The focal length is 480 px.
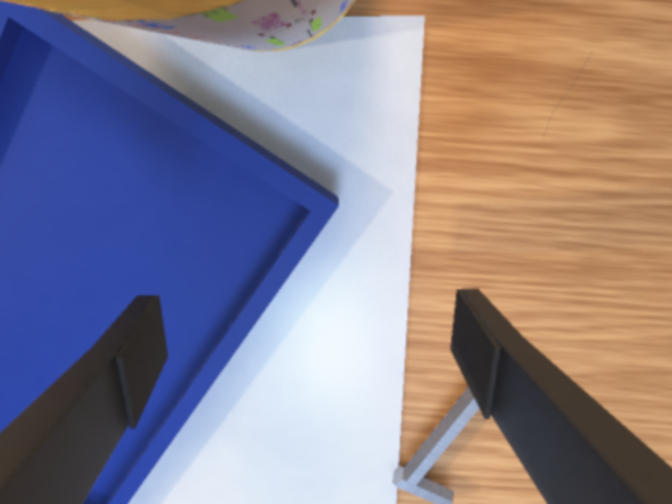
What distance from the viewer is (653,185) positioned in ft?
0.557

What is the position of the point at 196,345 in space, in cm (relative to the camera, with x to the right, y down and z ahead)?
(-5.5, 3.6, 18.5)

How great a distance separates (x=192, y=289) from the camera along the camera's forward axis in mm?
176

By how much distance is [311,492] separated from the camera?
0.218m

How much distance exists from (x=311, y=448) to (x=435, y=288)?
0.090 metres

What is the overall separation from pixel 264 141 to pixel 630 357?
0.545 feet

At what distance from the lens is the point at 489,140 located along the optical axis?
163 millimetres

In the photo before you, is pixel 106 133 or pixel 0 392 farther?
pixel 0 392

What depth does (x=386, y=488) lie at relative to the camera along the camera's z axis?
217mm

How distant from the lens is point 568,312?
0.188 metres

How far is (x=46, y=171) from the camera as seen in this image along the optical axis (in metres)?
0.159

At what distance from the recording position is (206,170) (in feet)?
0.526

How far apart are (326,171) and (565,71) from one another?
8.3 cm

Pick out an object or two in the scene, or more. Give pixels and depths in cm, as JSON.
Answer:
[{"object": "tray", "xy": [93, 235], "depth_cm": 16.8}, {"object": "hex key", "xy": [432, 451], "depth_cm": 20.0}]

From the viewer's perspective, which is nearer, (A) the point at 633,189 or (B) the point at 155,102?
(B) the point at 155,102

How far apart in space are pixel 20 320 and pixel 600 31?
8.90 inches

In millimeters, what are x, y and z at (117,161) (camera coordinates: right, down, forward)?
(-74, -31, 158)
